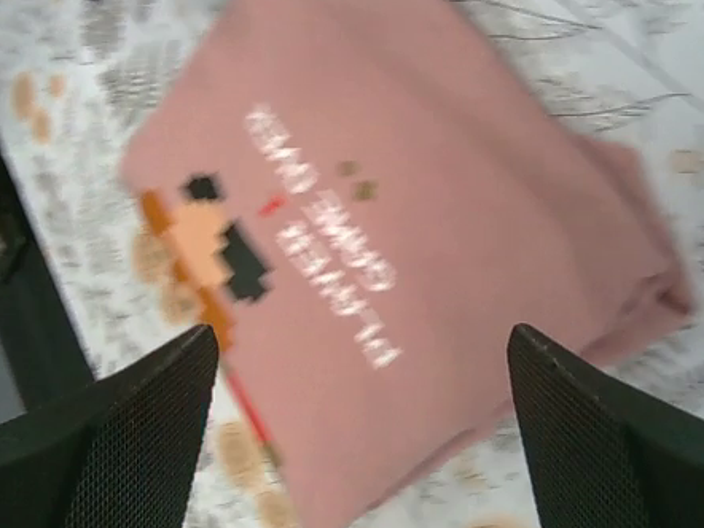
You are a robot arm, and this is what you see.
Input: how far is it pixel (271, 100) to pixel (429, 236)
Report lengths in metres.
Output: Somewhere around 0.111 m.
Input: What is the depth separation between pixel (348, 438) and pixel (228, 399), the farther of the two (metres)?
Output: My estimate is 0.097 m.
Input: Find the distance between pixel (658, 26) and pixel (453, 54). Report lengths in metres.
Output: Straight line: 0.076 m.
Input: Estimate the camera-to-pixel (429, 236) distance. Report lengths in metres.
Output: I'd estimate 0.258 m.
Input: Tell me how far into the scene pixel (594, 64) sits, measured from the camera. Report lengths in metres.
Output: Pixel (594, 64) sits about 0.236 m away.
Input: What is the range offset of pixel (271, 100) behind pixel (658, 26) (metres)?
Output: By about 0.086 m.
